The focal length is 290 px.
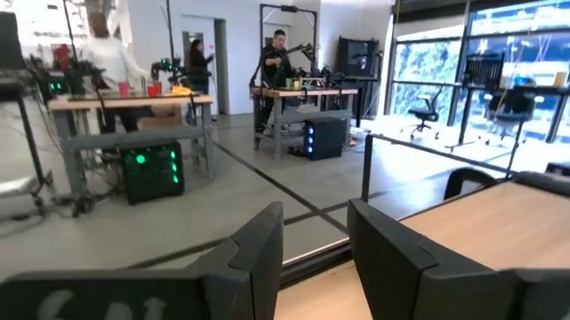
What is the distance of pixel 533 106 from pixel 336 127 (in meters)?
2.302

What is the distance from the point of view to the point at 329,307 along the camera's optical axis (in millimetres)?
319

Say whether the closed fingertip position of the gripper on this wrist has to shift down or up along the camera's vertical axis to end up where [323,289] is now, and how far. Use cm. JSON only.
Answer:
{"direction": "down", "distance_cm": 13.2}

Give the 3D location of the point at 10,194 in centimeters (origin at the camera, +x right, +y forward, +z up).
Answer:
(-220.9, 227.4, -24.7)

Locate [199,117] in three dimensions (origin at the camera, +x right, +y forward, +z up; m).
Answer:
(-0.913, 2.993, 0.472)

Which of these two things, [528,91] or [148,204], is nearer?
[148,204]

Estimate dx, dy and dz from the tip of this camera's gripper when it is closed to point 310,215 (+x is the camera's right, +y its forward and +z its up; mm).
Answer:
(168, 2182, -397)

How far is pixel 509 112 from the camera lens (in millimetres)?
3472

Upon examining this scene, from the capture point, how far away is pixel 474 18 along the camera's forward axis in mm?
3852

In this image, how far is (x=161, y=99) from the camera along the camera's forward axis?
246.2 centimetres

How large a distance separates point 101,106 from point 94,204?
821 millimetres

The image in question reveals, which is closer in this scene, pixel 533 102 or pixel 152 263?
pixel 152 263

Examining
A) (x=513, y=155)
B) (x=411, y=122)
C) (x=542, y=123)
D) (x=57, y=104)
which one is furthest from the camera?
(x=411, y=122)

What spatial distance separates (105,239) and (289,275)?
2.030 meters

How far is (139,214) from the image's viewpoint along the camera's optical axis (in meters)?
2.251

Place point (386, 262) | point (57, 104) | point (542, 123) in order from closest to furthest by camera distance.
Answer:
point (386, 262) < point (57, 104) < point (542, 123)

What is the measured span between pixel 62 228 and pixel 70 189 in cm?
49.7

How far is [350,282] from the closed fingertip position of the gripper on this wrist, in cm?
28.8

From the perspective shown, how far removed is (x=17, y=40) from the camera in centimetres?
212.9

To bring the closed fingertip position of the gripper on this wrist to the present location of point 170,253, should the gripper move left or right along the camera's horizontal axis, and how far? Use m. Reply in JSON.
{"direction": "left", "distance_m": 0.740}

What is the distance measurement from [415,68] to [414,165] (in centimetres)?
190.4

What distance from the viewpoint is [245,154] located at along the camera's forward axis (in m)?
3.851

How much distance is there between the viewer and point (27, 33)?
274.0 cm

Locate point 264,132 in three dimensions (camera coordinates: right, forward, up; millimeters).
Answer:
(-307, 3875, 418)

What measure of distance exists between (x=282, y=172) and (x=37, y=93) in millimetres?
2310

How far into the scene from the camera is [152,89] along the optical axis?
2670 millimetres

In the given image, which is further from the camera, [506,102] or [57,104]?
[506,102]
